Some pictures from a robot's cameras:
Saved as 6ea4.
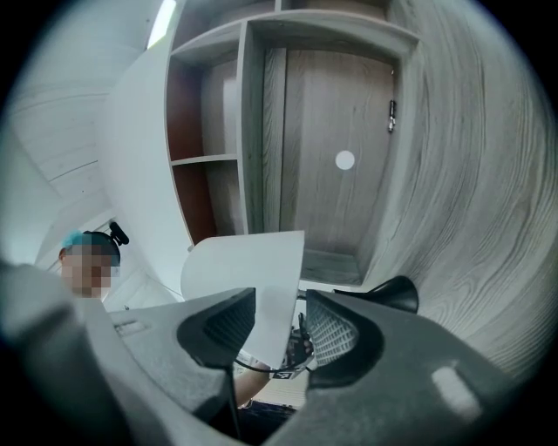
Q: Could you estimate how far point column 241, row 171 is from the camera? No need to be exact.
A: 24 cm
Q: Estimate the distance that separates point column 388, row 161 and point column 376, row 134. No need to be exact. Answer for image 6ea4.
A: 8 cm
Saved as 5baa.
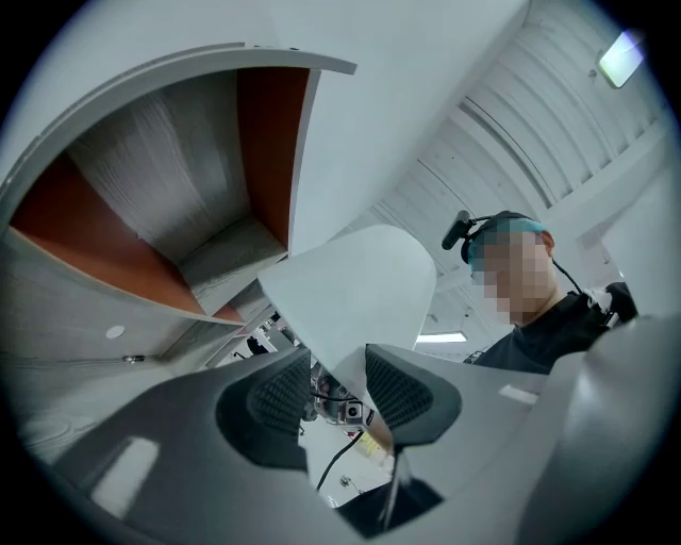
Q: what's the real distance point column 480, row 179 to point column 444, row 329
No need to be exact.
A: 259 cm
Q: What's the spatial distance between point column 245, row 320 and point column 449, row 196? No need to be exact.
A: 192 cm
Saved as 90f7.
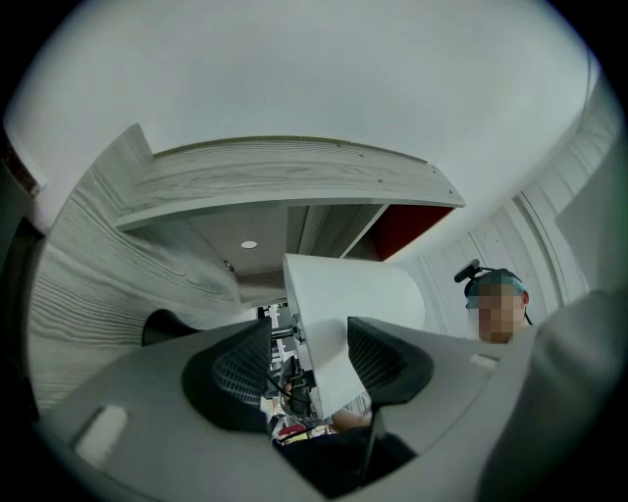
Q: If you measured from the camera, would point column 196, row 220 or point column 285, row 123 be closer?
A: point column 285, row 123
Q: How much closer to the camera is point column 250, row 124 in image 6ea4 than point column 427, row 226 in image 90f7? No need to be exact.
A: 8 cm
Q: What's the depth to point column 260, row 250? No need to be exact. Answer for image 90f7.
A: 49 cm
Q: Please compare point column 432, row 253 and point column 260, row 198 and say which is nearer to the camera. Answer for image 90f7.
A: point column 260, row 198
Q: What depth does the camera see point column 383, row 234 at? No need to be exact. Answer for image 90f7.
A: 47 cm
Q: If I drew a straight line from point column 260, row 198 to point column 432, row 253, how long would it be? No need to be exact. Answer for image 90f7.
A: 235 cm
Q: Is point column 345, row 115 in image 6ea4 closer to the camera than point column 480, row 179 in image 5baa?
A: yes
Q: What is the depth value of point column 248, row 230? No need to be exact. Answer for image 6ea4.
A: 31 cm
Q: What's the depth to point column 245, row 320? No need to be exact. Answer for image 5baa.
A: 51 cm
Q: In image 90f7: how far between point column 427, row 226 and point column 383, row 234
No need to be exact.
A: 17 cm
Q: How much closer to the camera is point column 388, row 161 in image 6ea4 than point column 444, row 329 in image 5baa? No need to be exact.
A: 236 cm
